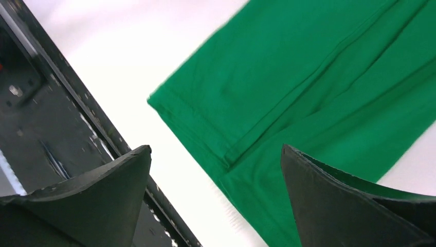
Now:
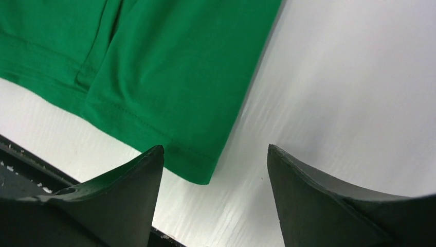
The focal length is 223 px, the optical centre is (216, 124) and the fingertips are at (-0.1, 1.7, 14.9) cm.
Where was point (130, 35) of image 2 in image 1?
[279, 146]
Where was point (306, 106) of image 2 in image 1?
out of view
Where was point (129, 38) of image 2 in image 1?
[277, 147]
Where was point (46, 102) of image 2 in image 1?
[192, 158]
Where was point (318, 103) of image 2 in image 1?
out of view
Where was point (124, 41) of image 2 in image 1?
[271, 147]
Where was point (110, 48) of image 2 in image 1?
[261, 148]
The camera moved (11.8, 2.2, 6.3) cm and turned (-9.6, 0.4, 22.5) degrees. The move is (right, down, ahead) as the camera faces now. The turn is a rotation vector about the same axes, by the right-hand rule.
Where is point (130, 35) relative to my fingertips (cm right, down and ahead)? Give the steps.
In image 1: (279, 146)
Lens distortion: small
With the camera's turn undone = (279, 146) rotated by (9.6, -0.4, -22.5) degrees = (274, 84)
Parallax in x = 274 - 130 = 144 px
Pixels from centre = 274 - 216 = 58 px
Depth = (focal length × move right - pixels from centre × move ahead) / parallax = (223 × 11.8 - 58 × 6.3) / 144 = (2631.4 - 365.4) / 144 = 2266 / 144 = 15.7 cm
Right of the camera = (x - centre x) × depth / focal length = (130 - 216) × 15.7 / 223 = -6.1 cm
Down from the camera = (y - centre y) × depth / focal length = (35 - 124) × 15.7 / 223 = -6.3 cm
From the fingertips = (right, down, depth) - fingertips = (-6.1, -6.3, 15.7) - (-0.1, 1.7, 14.9) = (-6.0, -8.0, 0.8) cm
Between the fingers? no
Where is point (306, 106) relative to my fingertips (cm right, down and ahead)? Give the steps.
In image 1: out of view, so can't triangulate
Estimated depth ≈ 15.1 cm
Right of the camera = (x - centre x) × depth / focal length = (306 - 216) × 15.1 / 223 = 6.1 cm
Down from the camera = (y - centre y) × depth / focal length = (106 - 124) × 15.1 / 223 = -1.2 cm
From the fingertips = (right, down, depth) - fingertips = (6.1, -1.2, 15.1) - (-0.1, 1.7, 14.9) = (6.2, -2.9, 0.2) cm
Between the fingers? no
